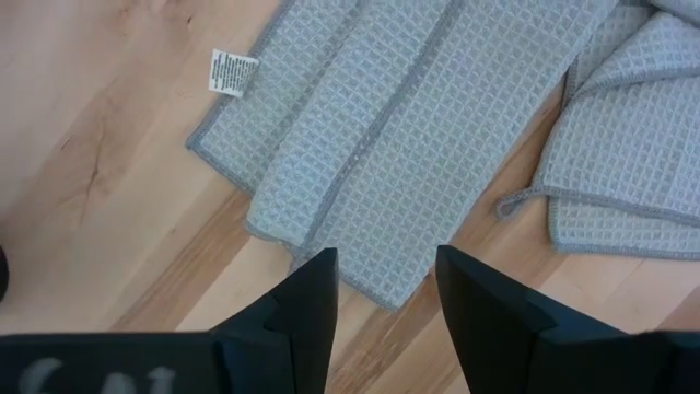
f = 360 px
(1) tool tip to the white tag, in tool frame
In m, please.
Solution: left by 0.082 meters / up by 0.058 meters / forward by 0.129 meters
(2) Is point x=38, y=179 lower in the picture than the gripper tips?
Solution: no
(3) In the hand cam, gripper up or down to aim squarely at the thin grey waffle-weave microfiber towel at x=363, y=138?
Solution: up
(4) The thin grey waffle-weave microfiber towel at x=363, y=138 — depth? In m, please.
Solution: 0.228 meters
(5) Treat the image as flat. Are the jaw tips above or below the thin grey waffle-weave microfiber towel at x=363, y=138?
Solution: below
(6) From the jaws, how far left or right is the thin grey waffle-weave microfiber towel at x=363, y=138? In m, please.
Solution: left by 0.004 meters
